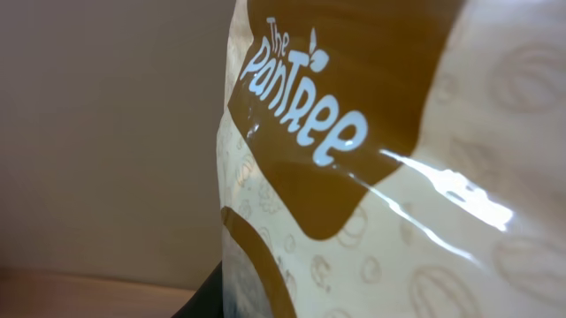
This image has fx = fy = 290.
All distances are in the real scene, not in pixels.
est. distance the spot at pixel (180, 23) to the spot at pixel (159, 167) - 19 cm.
farther of the spot at pixel (33, 285) and the spot at pixel (81, 141) - The spot at pixel (33, 285).
deeper of the spot at pixel (180, 23) and the spot at pixel (78, 117) - The spot at pixel (78, 117).
the spot at pixel (40, 127) depth from viewpoint - 42 cm.
the spot at pixel (33, 302) observed depth - 45 cm.
distance from camera to the spot at pixel (159, 167) - 40 cm.
spatial distance the spot at pixel (81, 141) to the spot at pixel (33, 302) - 28 cm.
